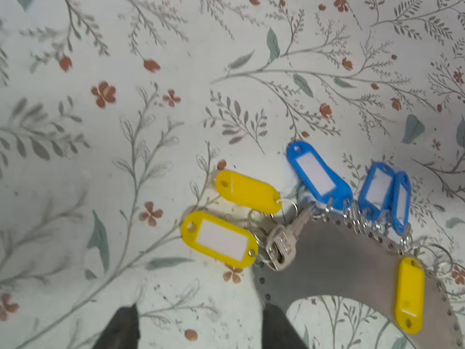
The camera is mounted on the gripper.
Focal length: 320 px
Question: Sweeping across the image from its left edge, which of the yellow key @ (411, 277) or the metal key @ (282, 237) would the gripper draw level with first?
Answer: the metal key

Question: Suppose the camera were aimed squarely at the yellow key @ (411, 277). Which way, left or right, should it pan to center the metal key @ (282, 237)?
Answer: left

